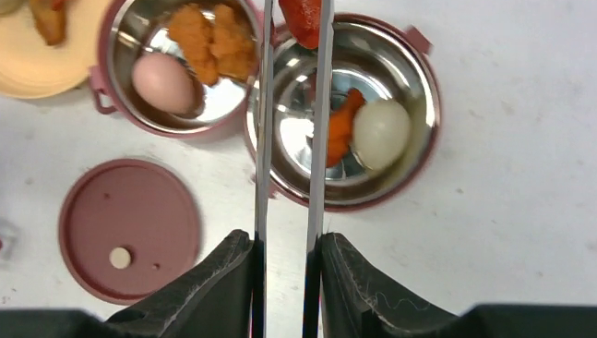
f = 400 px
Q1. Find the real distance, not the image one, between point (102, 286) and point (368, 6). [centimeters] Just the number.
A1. 38.2

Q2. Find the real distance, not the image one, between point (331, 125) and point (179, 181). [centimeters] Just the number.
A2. 16.1

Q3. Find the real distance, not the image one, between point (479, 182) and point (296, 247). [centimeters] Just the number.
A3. 18.4

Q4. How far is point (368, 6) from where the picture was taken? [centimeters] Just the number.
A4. 38.7

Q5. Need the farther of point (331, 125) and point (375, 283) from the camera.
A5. point (331, 125)

